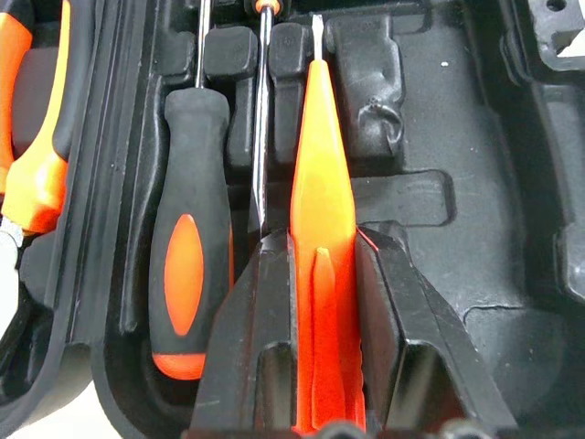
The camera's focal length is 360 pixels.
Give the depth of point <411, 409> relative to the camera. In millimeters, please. 62
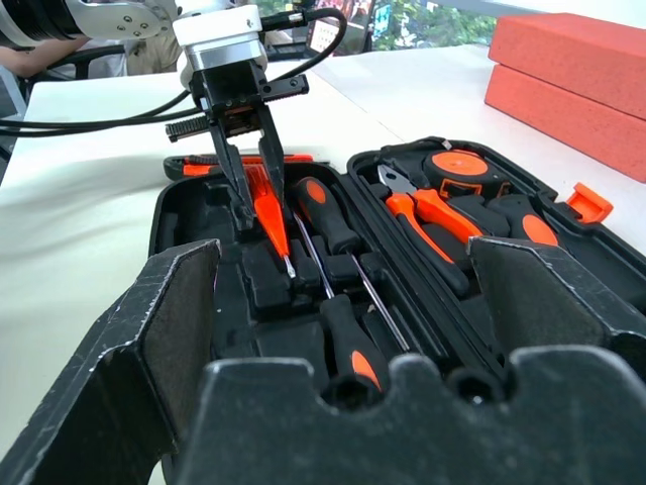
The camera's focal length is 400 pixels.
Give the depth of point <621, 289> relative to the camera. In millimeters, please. 244
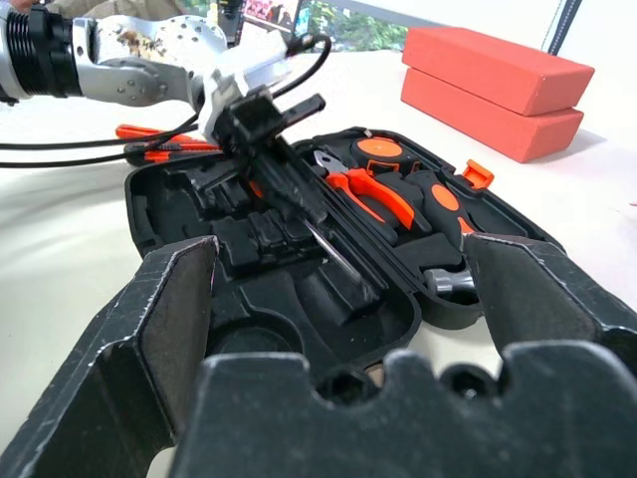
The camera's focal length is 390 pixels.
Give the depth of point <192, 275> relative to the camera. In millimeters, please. 81
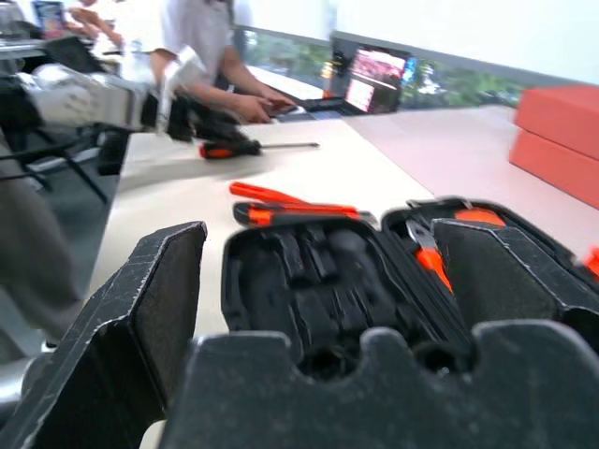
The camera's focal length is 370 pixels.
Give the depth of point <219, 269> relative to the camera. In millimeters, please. 348
